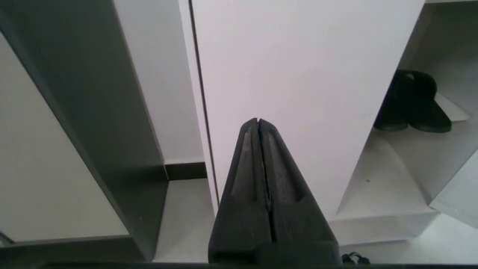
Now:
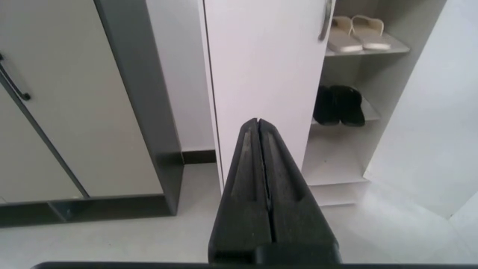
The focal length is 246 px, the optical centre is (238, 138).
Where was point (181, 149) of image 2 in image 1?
[164, 162]
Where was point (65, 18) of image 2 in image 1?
out of view
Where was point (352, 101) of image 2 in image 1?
[421, 95]
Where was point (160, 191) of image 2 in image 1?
[122, 230]
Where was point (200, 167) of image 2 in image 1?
[189, 184]
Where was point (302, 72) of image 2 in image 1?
[372, 34]
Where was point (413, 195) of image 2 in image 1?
out of view
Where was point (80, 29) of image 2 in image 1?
out of view
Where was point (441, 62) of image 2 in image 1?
out of view
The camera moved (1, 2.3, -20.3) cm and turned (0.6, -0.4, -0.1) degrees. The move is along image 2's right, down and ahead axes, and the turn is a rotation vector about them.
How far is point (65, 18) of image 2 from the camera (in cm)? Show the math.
Match in image 1: out of view, so can't triangulate
Depth ≈ 34.0 cm
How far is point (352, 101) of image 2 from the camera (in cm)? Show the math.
Match in image 1: (421, 95)
Lens distortion: small
Corrected for the turn = (421, 95) rotated by (-0.6, 0.4, 0.1) degrees = (423, 98)
Shift in x = 423 − 352 = 71 px
Pixels from centre = 423 − 238 = 185 px
Depth = (focal length × move right − pixels from centre × move ahead) / shift = (246 × 1 − 185 × (-20.3)) / 71 = (246 − (-3755.5)) / 71 = 4001.5 / 71 = 56.4 cm
